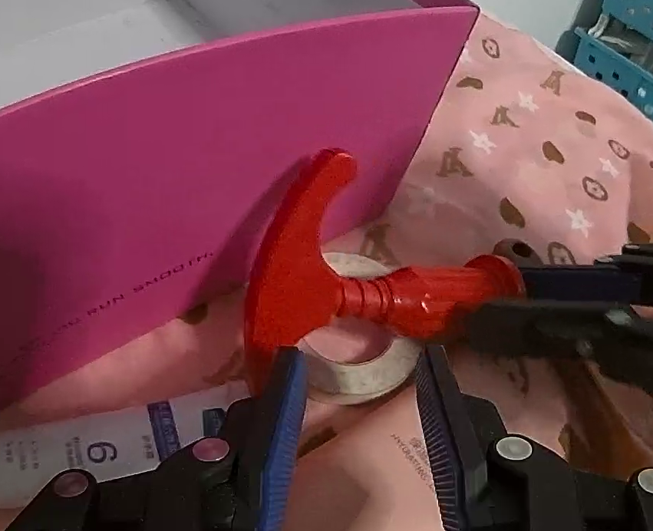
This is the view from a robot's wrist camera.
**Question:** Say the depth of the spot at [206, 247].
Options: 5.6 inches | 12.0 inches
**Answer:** 5.6 inches

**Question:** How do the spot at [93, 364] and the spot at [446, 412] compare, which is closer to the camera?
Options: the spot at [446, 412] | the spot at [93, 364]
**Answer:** the spot at [446, 412]

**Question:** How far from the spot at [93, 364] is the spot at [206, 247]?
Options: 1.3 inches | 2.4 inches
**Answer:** 2.4 inches

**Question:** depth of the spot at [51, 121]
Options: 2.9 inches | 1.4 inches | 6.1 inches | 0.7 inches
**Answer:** 2.9 inches

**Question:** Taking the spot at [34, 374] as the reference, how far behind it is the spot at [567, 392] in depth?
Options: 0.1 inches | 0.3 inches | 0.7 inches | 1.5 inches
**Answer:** 1.5 inches

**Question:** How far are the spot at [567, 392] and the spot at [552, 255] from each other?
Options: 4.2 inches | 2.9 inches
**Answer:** 2.9 inches

